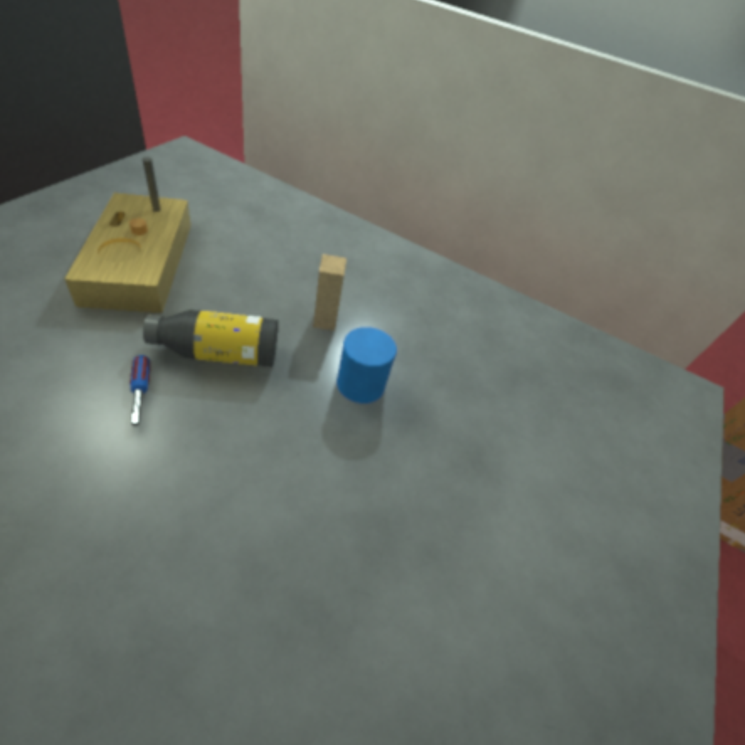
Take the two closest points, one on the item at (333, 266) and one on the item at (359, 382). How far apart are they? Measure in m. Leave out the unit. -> 0.055
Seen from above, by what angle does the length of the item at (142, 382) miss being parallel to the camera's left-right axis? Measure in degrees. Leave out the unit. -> 76
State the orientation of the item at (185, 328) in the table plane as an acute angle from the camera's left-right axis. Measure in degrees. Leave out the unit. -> 1
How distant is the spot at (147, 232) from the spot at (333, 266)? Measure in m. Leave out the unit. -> 0.239
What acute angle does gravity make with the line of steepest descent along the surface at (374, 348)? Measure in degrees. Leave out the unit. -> 90
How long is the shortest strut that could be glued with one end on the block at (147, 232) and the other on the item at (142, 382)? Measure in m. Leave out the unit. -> 0.074
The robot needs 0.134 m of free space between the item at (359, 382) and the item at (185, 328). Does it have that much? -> nope
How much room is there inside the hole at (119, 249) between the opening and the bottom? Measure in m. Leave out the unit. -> 0.005
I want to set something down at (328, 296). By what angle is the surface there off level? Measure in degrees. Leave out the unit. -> 90
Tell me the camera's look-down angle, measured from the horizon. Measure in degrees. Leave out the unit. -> 49
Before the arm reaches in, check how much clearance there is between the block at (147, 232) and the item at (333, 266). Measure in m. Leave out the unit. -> 0.169
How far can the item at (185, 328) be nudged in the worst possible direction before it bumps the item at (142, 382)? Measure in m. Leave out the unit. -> 0.011
